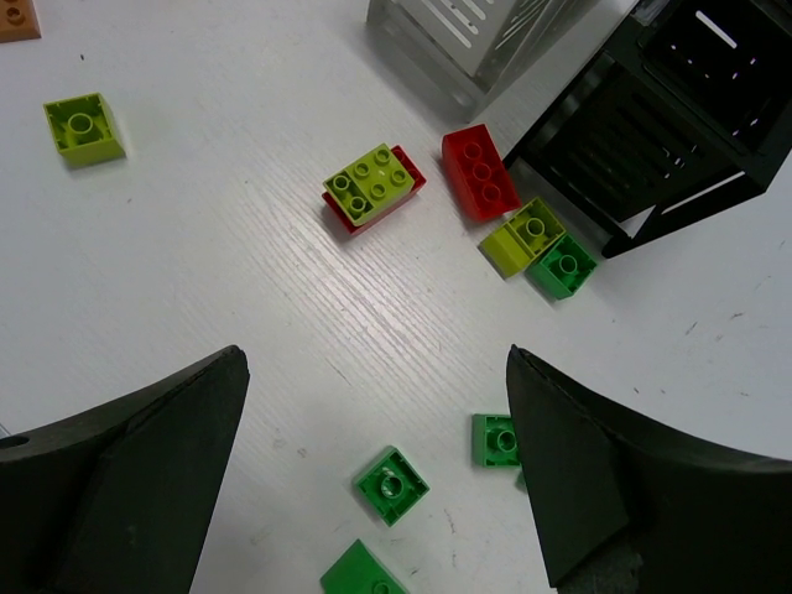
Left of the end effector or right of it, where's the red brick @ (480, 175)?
The answer is right.
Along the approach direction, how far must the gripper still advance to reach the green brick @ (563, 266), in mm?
About 153 millimeters, forward only.
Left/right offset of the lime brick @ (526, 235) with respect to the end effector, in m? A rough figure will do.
My estimate is 0.09 meters right.
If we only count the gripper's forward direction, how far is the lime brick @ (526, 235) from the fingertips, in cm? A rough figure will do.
Approx. 16 centimeters.
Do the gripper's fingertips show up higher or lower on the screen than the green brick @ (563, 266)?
The gripper's fingertips are lower in the picture.
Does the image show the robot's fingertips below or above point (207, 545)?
The robot's fingertips appear above point (207, 545) in the image.
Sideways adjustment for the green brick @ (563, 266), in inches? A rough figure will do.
Something like 5 inches right.
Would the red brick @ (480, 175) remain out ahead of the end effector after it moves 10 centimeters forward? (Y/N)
Y
